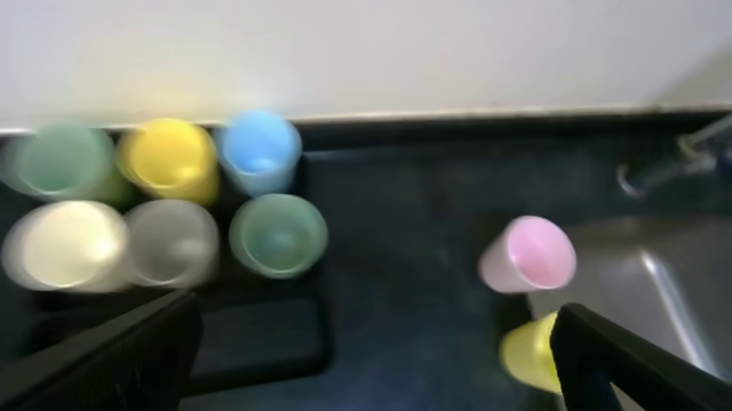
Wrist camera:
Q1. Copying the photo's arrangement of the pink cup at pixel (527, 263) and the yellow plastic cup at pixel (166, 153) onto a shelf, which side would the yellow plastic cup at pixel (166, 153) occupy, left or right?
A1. left

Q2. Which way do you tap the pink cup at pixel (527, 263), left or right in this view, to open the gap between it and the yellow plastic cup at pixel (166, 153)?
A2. right

